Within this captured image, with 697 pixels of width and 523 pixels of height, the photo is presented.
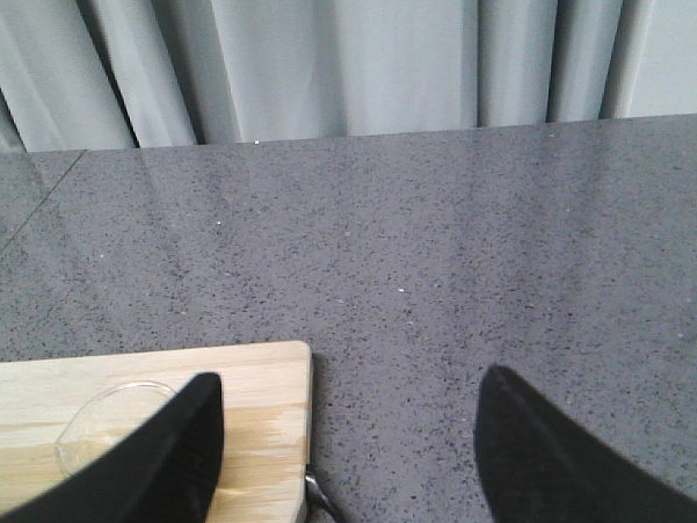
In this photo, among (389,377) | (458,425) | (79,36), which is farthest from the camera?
(79,36)

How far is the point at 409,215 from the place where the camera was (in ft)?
1.552

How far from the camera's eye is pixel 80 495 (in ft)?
0.239

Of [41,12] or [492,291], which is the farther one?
[41,12]

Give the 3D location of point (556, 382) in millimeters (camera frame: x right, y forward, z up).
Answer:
(120, 328, -69)

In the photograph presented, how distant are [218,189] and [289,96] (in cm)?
12.5

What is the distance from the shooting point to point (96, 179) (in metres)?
0.568

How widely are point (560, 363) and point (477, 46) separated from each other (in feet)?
1.106

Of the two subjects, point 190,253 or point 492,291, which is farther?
point 190,253

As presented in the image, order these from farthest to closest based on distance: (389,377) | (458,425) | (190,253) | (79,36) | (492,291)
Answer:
1. (79,36)
2. (190,253)
3. (492,291)
4. (389,377)
5. (458,425)

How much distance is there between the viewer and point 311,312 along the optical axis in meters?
0.391

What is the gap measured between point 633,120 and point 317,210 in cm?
33.8

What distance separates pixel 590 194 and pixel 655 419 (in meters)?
0.225

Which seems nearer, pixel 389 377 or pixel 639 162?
pixel 389 377

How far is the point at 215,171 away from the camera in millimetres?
560

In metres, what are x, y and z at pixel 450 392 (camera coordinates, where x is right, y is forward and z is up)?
(0.059, 0.328, -0.076)

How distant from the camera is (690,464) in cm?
28.2

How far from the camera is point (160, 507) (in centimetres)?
8.1

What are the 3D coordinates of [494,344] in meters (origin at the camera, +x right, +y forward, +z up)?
(0.091, 0.354, -0.052)

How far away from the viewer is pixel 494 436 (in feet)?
0.349

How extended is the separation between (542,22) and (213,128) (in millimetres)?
347

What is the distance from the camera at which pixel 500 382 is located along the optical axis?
10.7cm

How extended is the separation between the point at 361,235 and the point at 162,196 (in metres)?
0.201
